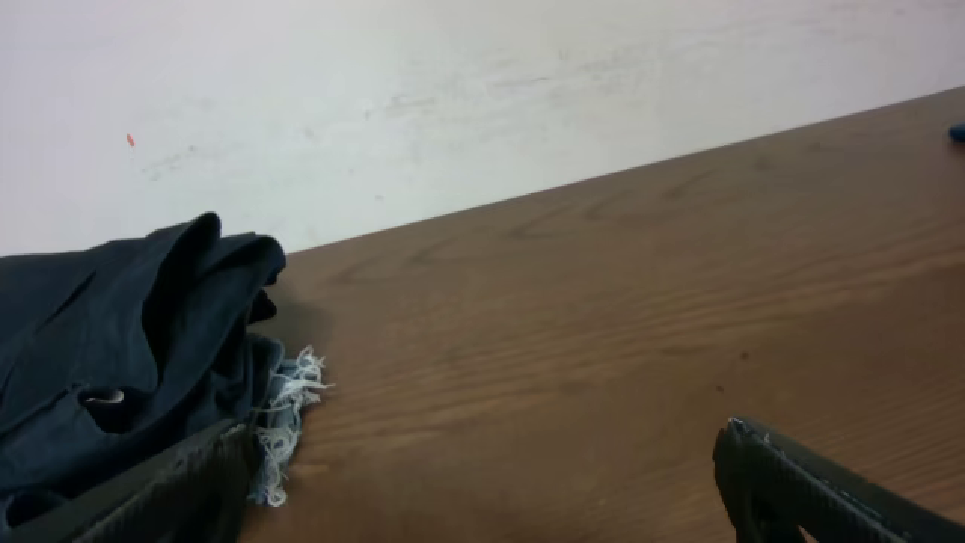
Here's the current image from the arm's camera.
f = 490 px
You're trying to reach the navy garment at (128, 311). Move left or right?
left
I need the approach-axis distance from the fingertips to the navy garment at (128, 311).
0.149 metres
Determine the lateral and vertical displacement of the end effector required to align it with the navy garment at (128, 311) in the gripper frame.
0.189 metres to the left, 0.059 metres down
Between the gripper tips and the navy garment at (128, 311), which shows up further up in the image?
the navy garment at (128, 311)
